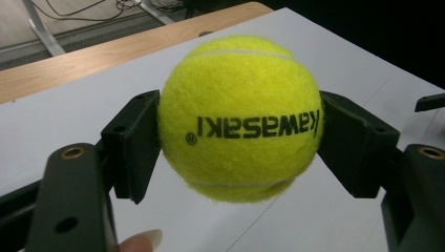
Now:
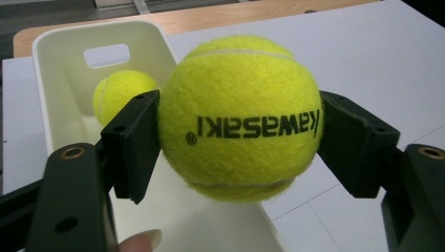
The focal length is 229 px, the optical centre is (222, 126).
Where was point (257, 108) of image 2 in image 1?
moved
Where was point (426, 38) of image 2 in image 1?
[315, 43]
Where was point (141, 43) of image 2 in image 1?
out of view
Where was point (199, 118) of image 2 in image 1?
moved
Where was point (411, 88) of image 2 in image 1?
hidden
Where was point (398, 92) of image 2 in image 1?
hidden
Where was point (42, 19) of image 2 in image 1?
out of view
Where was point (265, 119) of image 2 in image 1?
moved
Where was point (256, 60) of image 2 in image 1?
moved
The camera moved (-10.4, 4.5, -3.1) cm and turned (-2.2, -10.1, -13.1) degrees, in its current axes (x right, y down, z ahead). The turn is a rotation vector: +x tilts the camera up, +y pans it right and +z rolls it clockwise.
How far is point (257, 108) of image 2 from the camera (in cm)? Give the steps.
Same point in image 1: it moved, so can't triangulate
Estimated depth ≈ 6.3 cm
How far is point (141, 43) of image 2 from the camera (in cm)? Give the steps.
Same point in image 1: out of view, so can't triangulate
Estimated depth ≈ 22.2 cm
